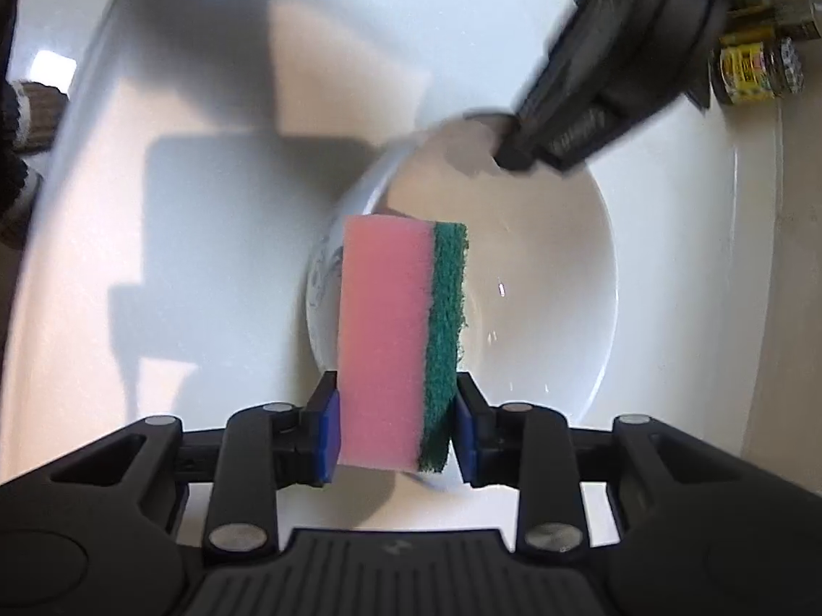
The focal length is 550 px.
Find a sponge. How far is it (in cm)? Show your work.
Location: (401, 304)
Edges: (339, 339), (457, 346)
Size in pixels = √((457 - 339)² + (346 - 339)²) = 118 px
Actual size ≈ 2.7 cm
Depth = focal length · actual size / size in pixels = 550 · 2.7 / 118 = 12.6 cm
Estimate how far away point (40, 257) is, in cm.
16.5
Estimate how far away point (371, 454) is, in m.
0.12
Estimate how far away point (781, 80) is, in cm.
41.2
